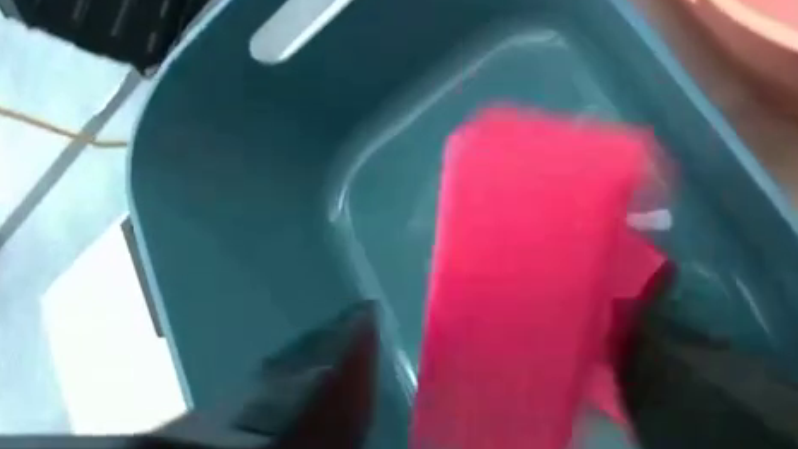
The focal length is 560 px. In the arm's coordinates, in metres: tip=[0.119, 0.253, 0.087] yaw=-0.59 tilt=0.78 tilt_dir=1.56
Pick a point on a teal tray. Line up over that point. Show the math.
Teal tray: at (285, 156)
Going straight down, the gripper lands at: (491, 326)
Gap right in the image ≈ -0.094 m
Gap up in the image ≈ 0.070 m
Image right, in the arm's axes = (cos(yaw), sin(yaw)) = (cos(-0.59), sin(-0.59)) = (0.831, -0.556)
Image up, in the arm's axes = (-sin(yaw), cos(yaw)) = (0.556, 0.831)
Move = gap right · image right + gap up · image up = -0.094 · (0.831, -0.556) + 0.070 · (0.556, 0.831) = (-0.039, 0.110) m
Goal = tip + move = (0.119, 0.253) + (-0.039, 0.110) = (0.080, 0.363) m
Length of the move = √((-0.039)² + 0.110²) = 0.117 m
Lined up before moving (within 0.02 m)? 0.117 ≥ 0.02, so no
